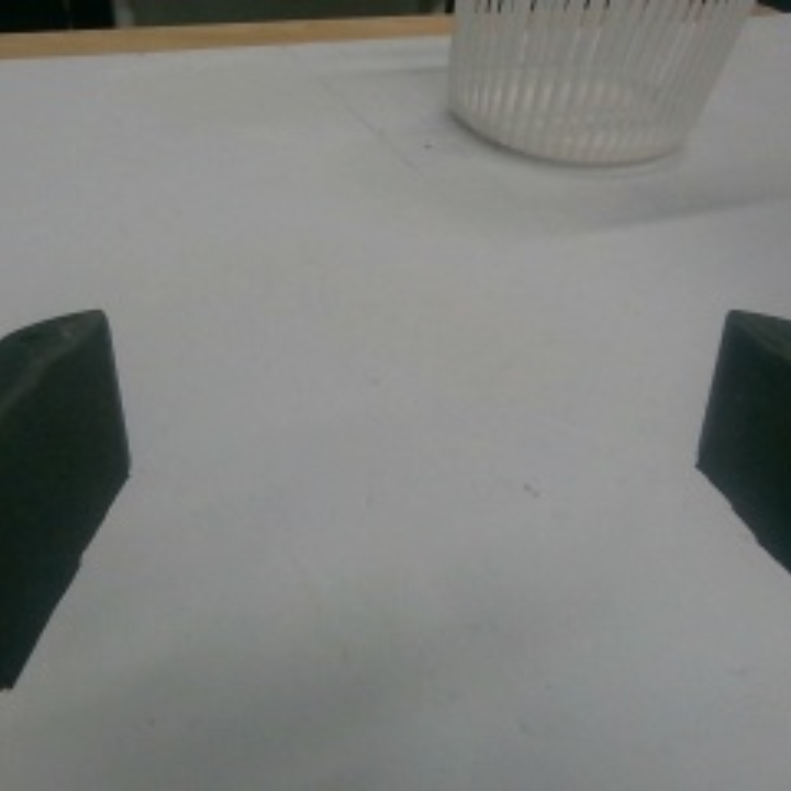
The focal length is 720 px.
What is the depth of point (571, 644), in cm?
15.8
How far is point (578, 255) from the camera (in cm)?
27.7
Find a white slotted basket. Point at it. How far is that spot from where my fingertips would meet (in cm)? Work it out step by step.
Where the fingertips would meet: at (411, 365), depth ≈ 10.8 cm
White slotted basket: at (585, 74), depth ≈ 30.0 cm
Ahead = object depth − fingertip depth = 30.0 − 10.8 = 19.2 cm
Right of the fingertips ≈ 8.2 cm
Down from the fingertips ≈ -13.1 cm
Distance = √(ahead² + right² + down²) = √(19.2² + 8.2² + (-13.1)²) = 24.6 cm
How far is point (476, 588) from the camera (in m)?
0.165
